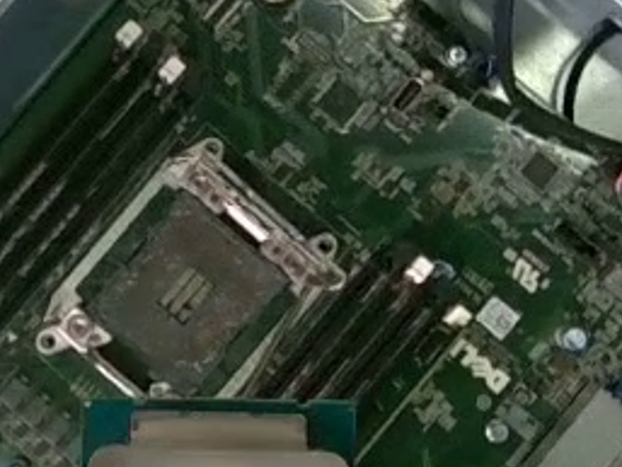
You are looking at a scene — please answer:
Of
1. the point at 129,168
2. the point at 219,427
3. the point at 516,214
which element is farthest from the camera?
the point at 516,214

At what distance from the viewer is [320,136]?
36.6 cm

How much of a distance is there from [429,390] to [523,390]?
0.115 feet

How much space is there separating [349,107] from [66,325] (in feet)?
0.438

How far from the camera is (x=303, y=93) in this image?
0.365 m

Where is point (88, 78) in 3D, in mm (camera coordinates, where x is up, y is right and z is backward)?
(58, -83, -350)

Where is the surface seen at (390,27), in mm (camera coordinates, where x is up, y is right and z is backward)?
(78, 30, -369)

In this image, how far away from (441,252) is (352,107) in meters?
0.064

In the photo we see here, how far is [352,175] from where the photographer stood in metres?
0.368

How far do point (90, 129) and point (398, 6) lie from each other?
0.126m

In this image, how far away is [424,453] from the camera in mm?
373

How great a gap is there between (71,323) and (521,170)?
17.8 centimetres

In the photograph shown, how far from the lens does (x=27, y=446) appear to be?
351 mm

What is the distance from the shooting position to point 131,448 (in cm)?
15.4

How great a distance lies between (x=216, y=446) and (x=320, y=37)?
0.768 ft

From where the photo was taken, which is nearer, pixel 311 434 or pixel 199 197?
pixel 311 434

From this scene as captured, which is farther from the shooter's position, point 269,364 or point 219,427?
point 269,364

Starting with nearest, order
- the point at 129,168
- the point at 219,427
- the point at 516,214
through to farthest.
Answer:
the point at 219,427 → the point at 129,168 → the point at 516,214

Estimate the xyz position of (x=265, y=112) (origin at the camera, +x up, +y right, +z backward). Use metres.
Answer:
(0.046, -0.018, -0.363)

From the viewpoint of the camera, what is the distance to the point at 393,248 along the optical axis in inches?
14.53

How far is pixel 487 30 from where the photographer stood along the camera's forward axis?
38.6 cm

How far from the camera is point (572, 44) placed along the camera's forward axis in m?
0.393

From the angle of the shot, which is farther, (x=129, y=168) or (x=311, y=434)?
(x=129, y=168)
